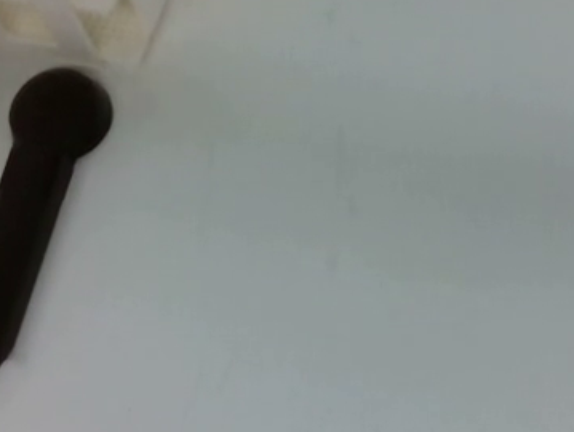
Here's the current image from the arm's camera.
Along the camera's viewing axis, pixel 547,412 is 357 mm out.
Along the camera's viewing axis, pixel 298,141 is 428 mm out.
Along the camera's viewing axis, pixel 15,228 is 418 mm out.
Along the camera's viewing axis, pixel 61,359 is 400 mm out.
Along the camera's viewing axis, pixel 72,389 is 393 mm out.
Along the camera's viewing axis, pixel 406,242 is 398 mm out.
